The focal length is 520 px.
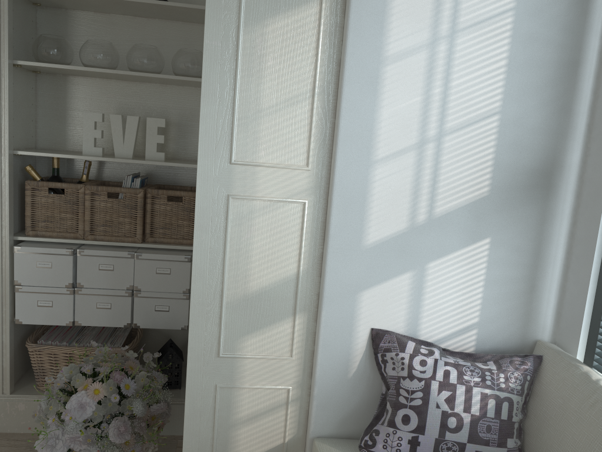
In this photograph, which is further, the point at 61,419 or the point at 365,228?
the point at 61,419

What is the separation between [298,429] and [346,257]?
1.98 ft

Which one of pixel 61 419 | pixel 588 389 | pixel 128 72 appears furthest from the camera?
pixel 128 72

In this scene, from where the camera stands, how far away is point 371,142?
1551mm

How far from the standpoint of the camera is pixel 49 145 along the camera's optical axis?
276 cm

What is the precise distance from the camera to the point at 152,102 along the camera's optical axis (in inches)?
109

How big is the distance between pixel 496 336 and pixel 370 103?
2.81ft

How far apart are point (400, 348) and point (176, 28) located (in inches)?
80.4

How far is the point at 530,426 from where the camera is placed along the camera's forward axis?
156 centimetres

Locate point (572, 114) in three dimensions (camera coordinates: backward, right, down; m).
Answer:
(-1.60, 0.84, -0.34)

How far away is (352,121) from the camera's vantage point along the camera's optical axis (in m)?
1.53

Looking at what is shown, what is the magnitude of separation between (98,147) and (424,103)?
1.70m

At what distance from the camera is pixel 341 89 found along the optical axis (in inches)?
59.7

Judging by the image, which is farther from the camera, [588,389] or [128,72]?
[128,72]

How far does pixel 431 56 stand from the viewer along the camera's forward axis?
153cm

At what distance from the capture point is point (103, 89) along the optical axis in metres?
2.74

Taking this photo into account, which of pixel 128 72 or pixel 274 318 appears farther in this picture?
pixel 128 72

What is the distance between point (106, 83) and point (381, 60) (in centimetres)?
178

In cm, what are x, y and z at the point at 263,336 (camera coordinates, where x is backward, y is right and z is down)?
(-165, -12, 35)

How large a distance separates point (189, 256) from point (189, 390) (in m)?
0.96

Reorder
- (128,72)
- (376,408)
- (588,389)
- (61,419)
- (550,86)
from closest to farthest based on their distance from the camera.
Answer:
(588,389)
(550,86)
(376,408)
(61,419)
(128,72)

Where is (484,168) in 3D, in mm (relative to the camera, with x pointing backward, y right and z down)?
(-1602, 563, -178)

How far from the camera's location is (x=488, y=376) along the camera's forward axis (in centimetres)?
155
